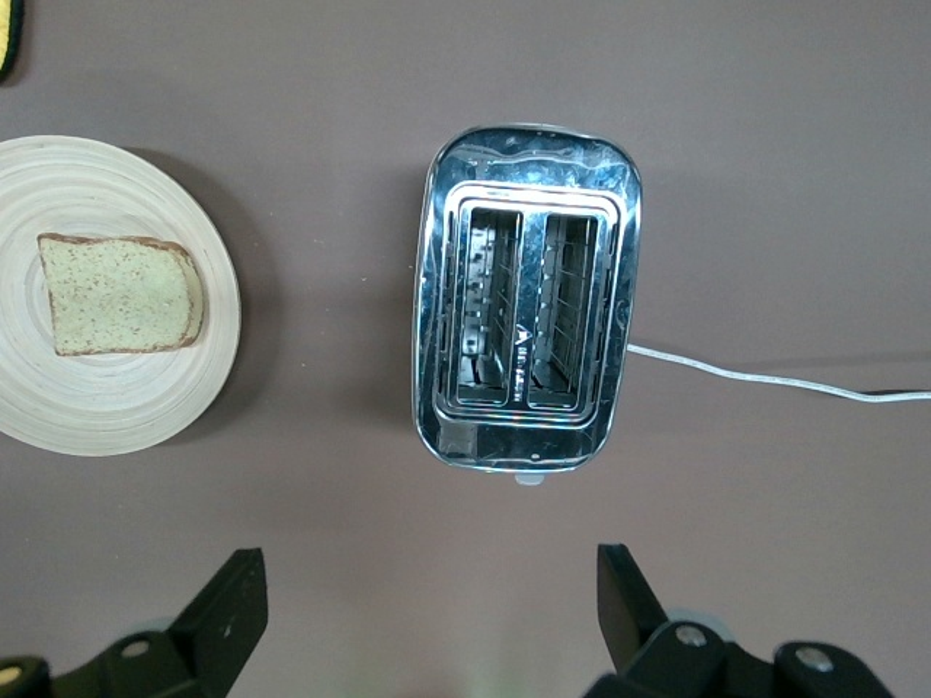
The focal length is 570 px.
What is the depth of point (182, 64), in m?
0.521
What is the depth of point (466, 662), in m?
0.661
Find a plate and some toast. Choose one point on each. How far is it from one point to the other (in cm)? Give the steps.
Plate: at (117, 400), depth: about 56.1 cm
Toast: at (117, 295), depth: about 52.7 cm
Difference in the image plane: about 10.4 cm
Depth difference = 56.1 - 52.7 = 3.4 cm
Total distance = sqrt(difference in the image plane^2 + depth difference^2) = sqrt(10.4^2 + 3.4^2) = 10.9 cm
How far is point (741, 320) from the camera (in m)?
0.587
